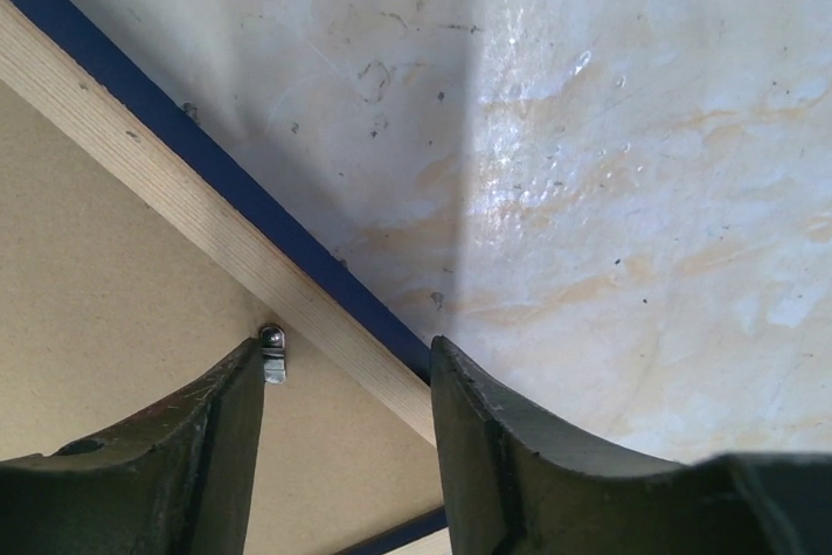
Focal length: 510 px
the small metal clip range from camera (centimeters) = 14.9
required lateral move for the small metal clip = left
